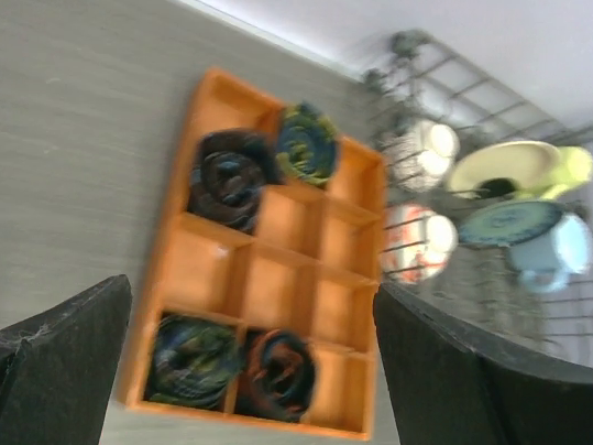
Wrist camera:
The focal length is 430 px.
Input: To blur out the part of the plate located at (511, 221) for privacy, which half of the image can stay sharp, right or left?
Output: Left
Input: Someone sharing the camera's viewpoint is told to glance toward the plate located at (511, 221). With 12 o'clock straight ahead, should they glance nearer 3 o'clock or 9 o'clock?
Output: 3 o'clock
